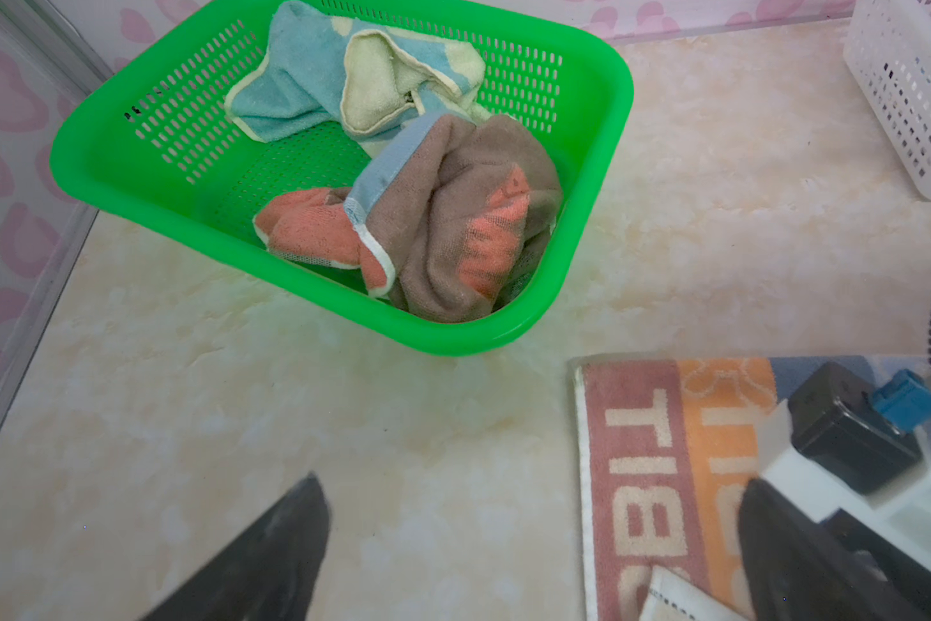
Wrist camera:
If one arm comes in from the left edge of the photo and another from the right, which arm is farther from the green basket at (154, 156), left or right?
Right

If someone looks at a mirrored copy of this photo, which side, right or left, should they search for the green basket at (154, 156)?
Right

